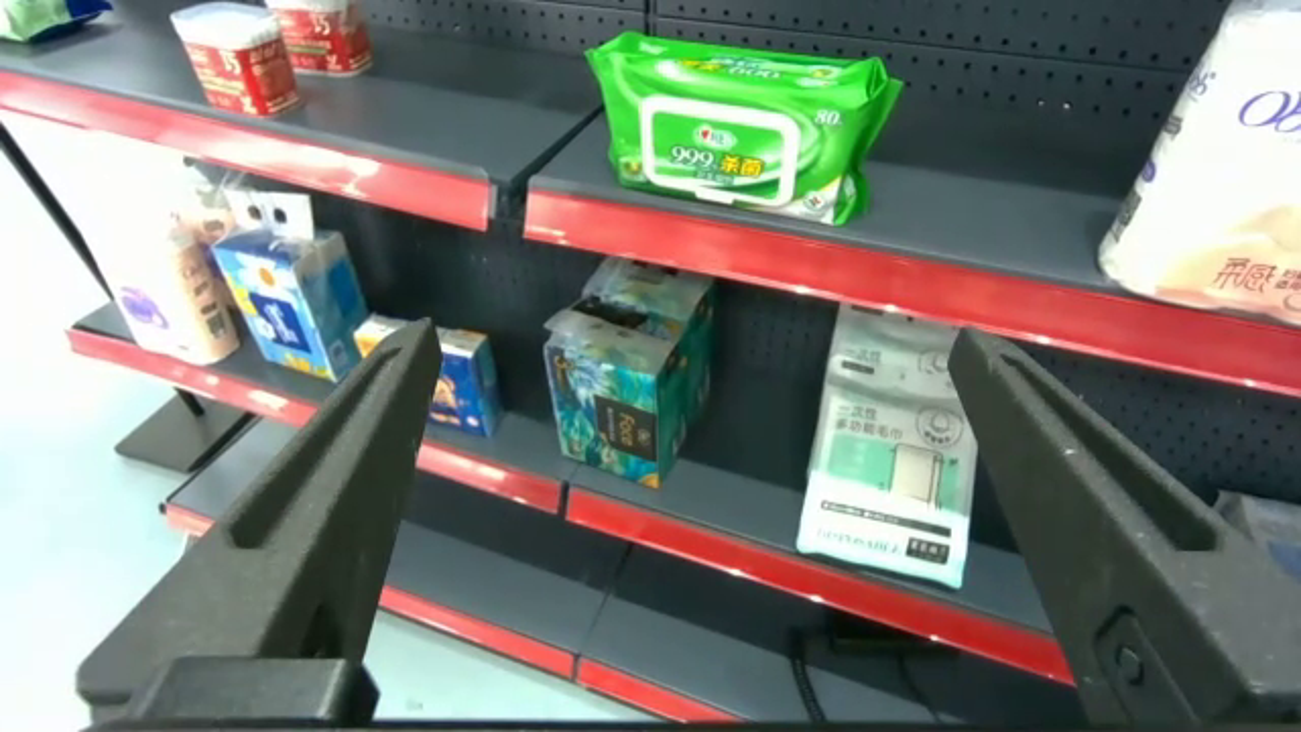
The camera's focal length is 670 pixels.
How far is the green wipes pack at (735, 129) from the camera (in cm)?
47.2
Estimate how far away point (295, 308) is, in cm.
81.4
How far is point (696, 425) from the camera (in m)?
0.860
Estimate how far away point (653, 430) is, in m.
0.720
